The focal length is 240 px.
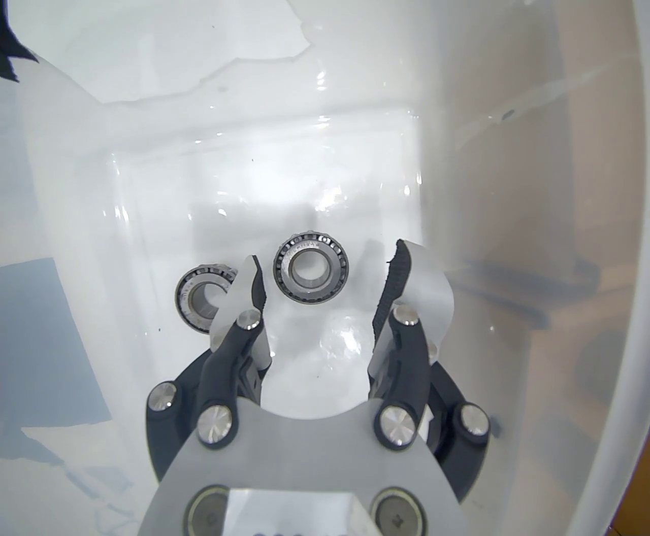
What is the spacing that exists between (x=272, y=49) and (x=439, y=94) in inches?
3.37

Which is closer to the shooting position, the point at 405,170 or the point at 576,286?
the point at 576,286

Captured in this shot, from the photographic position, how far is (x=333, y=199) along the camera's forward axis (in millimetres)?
131

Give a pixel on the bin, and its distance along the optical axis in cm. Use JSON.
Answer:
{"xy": [153, 152], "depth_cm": 12.6}

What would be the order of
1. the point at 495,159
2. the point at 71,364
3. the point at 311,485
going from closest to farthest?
the point at 311,485 < the point at 495,159 < the point at 71,364

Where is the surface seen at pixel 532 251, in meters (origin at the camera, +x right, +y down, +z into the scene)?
(0.071, -0.002, 0.075)

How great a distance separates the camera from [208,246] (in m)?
0.135

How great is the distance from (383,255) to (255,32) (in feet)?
0.437

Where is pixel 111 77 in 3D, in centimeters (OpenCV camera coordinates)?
(-10.8, -9.5, 11.8)

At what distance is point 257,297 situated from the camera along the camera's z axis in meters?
0.103

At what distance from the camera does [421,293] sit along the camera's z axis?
90 mm

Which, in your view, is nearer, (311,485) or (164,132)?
(311,485)

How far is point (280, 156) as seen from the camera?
127 mm

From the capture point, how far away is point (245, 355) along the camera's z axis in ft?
0.254

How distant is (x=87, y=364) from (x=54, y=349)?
2.5 centimetres

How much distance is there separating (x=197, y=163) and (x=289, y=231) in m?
0.060

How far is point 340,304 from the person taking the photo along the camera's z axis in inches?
5.60

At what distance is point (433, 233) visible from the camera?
0.436 ft
